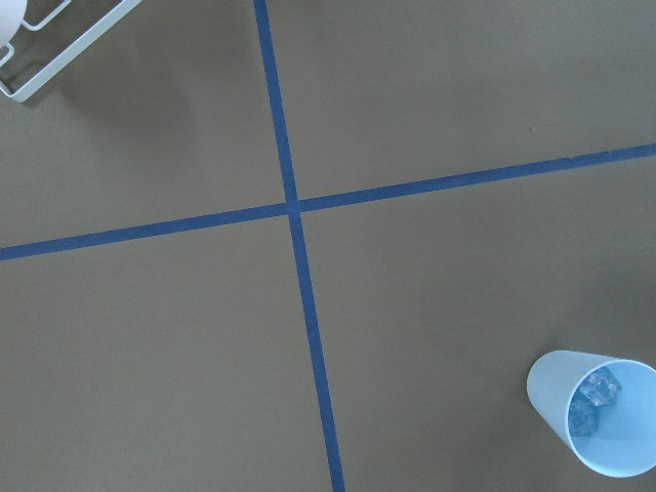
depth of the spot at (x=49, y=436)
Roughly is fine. around 38cm
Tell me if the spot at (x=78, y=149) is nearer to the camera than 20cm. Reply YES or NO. NO
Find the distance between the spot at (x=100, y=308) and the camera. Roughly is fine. around 38cm
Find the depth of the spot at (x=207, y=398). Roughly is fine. around 38cm
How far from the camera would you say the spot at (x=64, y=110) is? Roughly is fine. around 38cm
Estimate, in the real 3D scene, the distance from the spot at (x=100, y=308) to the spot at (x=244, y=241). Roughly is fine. around 12cm
